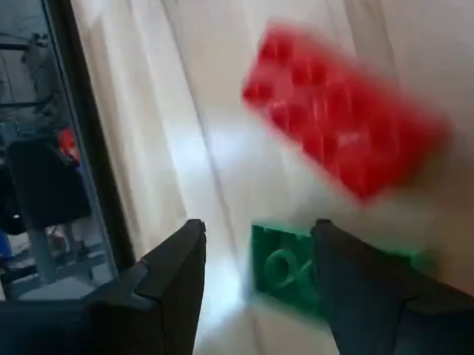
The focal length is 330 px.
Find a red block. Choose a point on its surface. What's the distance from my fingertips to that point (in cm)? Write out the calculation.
Where the fingertips would meet: at (259, 233), depth: about 11.0 cm
Red block: at (341, 113), depth: about 10.5 cm
Forward = object depth - fingertip depth = 10.5 - 11.0 = -0.5 cm
Right of the fingertips: about 2.6 cm
Down from the fingertips: about -3.9 cm
Straight-line distance = sqrt(forward^2 + right^2 + down^2) = sqrt((-0.5)^2 + 2.6^2 + (-3.9)^2) = 4.7 cm
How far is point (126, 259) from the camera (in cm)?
28.8
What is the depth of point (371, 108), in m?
0.099
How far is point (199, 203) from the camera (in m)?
0.200
